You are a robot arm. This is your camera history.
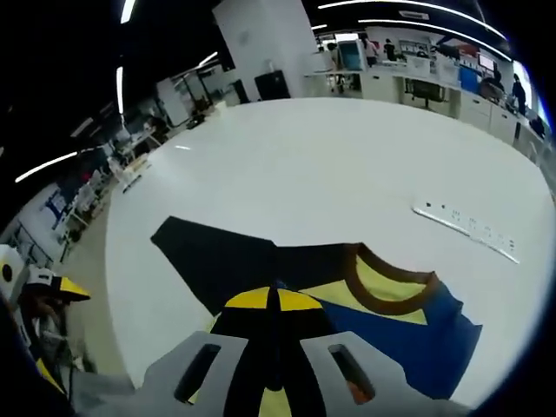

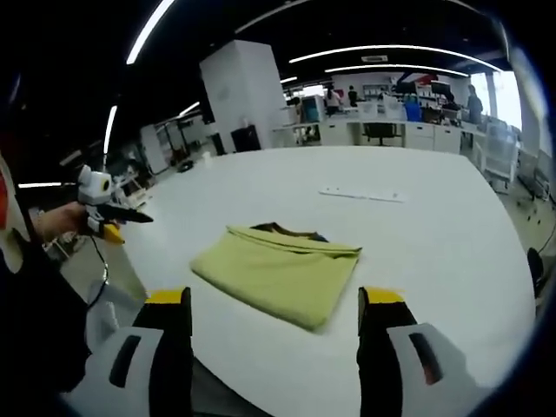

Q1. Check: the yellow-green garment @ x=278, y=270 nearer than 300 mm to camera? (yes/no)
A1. No.

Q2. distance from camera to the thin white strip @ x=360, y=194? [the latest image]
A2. 538 mm.

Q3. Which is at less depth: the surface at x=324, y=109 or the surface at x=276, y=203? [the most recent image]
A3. The surface at x=276, y=203.

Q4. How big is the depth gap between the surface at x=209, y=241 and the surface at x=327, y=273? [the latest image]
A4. 205 mm.

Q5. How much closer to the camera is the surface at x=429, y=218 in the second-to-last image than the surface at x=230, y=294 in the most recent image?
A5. 119 mm.

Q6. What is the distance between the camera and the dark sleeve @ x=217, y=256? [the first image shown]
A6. 301 mm.

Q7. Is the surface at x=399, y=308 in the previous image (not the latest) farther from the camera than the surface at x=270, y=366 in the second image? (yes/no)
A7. No.

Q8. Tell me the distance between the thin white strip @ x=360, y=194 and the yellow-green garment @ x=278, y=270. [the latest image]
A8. 363 mm.

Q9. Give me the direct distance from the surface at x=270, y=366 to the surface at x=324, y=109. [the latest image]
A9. 2690 mm.

